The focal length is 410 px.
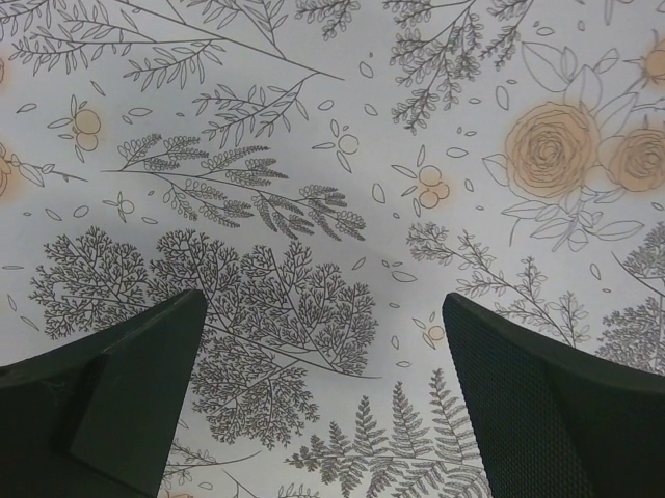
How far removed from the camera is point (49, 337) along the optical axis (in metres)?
0.186

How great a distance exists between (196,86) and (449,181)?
4.33 inches

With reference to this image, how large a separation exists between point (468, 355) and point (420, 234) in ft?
0.219

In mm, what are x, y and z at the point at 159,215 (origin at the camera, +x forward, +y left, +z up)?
(173, 70, 16)

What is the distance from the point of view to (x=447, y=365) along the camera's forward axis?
193 mm

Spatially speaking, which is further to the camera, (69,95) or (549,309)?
(549,309)

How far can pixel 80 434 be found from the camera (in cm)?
7.6

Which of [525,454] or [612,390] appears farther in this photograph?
[525,454]

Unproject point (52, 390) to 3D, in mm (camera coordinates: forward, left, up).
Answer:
(69, 46, -24)

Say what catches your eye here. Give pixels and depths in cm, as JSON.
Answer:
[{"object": "floral cloth", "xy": [333, 208], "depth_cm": 17.4}]

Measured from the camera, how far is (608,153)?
0.556 feet

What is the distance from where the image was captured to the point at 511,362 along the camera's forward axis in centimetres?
9.4

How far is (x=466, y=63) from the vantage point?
160mm

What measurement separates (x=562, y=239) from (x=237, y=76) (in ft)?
0.507

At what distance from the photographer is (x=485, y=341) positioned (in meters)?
0.110

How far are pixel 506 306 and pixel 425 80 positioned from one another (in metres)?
0.106

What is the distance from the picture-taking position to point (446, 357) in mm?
192

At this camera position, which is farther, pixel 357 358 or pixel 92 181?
pixel 357 358
